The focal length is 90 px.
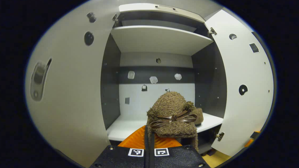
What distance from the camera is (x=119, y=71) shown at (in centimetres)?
46.1

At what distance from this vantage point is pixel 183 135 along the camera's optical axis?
9.1 centimetres

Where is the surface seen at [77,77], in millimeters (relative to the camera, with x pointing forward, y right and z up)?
(105, -124, 16)

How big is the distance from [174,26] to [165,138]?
2.001 feet

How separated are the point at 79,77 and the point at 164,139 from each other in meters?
0.178

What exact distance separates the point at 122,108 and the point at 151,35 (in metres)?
0.463

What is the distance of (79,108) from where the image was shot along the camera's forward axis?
10.4 centimetres

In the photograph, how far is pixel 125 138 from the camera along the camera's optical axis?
197 millimetres

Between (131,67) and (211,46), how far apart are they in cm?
47.5

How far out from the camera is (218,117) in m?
0.277

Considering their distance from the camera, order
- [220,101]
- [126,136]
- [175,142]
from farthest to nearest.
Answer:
1. [220,101]
2. [126,136]
3. [175,142]

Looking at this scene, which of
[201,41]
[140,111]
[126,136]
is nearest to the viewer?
[126,136]

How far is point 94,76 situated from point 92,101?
6.4cm

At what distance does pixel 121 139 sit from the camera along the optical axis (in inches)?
7.49

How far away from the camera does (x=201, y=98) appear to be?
44.3cm

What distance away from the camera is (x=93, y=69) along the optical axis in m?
0.159

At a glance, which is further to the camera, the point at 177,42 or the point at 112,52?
the point at 177,42

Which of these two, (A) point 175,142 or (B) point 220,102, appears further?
(B) point 220,102

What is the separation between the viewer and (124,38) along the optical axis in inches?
13.29

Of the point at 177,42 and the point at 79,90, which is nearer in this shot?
the point at 79,90

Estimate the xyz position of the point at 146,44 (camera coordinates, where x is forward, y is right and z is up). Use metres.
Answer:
(0.415, -0.018, 0.241)

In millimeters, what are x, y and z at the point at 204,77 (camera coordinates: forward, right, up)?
(412, 317, 45)

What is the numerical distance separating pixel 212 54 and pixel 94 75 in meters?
0.503
